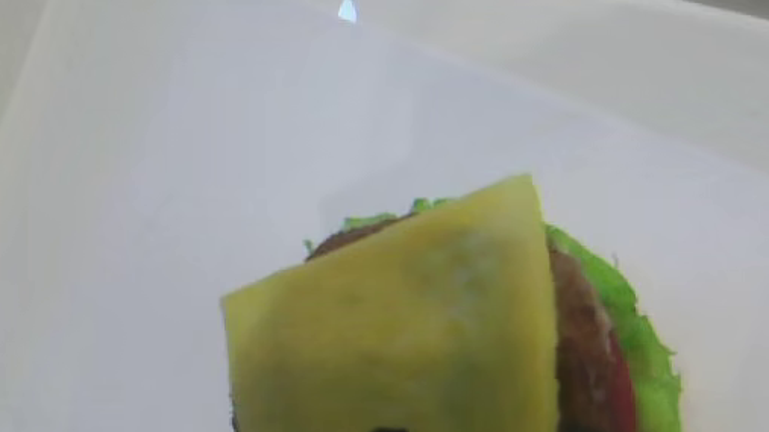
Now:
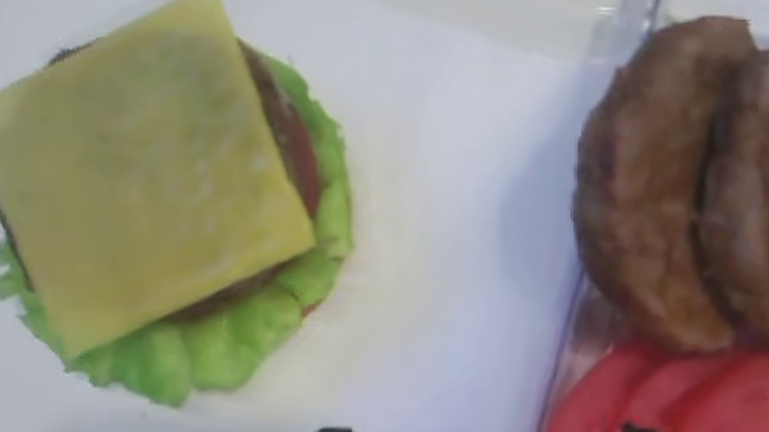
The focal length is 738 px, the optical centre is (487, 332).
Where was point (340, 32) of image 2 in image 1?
[686, 206]
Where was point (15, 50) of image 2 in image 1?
[291, 197]
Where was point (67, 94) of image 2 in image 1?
[329, 300]
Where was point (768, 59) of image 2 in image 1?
out of view
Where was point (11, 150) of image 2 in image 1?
[257, 362]
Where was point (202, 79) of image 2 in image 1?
[498, 303]
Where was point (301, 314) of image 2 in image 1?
out of view
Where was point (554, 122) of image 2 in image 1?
out of view
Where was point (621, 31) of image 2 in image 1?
out of view
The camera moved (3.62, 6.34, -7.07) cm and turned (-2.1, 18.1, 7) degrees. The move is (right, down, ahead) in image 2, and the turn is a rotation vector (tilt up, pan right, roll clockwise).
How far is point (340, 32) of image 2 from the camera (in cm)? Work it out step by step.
Same point in image 1: (686, 206)
Lens distortion: small
Without the rotation = (686, 206) rotated by (2.1, -18.1, -7) degrees = (431, 173)
Disparity in y = 173 - 32 = 141 px
Pixels from centre = 173 - 332 = -159 px
Depth = (focal length × move down - pixels from centre × move ahead) / disparity = (738 × 6.34 - (-159) × (-7.07)) / 141 = (4678.92 - 1124.13) / 141 = 3554.79 / 141 = 25.2 cm
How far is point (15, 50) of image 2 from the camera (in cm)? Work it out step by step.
Same point in image 1: (291, 197)
Lens distortion: small
Without the rotation = (291, 197) rotated by (2.1, -18.1, -7) degrees = (-15, 190)
Disparity in y = 190 - 50 = 140 px
Pixels from centre = 190 - 332 = -142 px
Depth = (focal length × move down - pixels from centre × move ahead) / disparity = (738 × 6.34 - (-142) × (-7.07)) / 140 = (4678.92 - 1003.94) / 140 = 3674.98 / 140 = 26.2 cm
